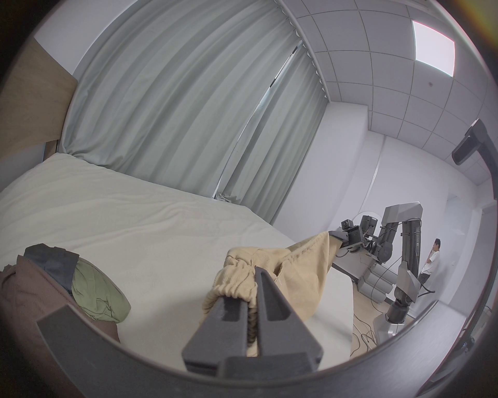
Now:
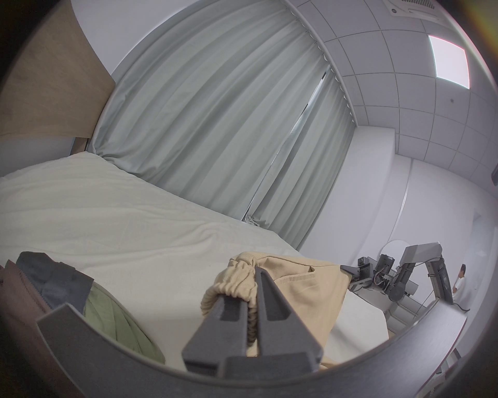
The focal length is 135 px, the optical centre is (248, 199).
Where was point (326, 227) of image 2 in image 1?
[298, 199]
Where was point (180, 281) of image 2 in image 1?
[146, 251]
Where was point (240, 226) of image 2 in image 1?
[210, 203]
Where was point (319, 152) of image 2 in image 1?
[288, 127]
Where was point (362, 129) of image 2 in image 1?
[334, 105]
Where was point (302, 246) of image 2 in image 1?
[276, 218]
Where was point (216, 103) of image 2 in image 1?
[176, 85]
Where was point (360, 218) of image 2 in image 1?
[330, 190]
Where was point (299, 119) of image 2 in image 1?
[265, 94]
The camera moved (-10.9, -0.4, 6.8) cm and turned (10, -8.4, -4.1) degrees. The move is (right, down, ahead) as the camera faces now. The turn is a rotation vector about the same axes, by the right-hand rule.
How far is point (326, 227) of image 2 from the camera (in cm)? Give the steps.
Same point in image 1: (298, 199)
Lens distortion: too large to triangulate
Estimated depth ≈ 196.2 cm
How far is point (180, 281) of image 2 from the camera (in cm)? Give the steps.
Same point in image 1: (146, 251)
Lens distortion: too large to triangulate
Estimated depth ≈ 27.9 cm
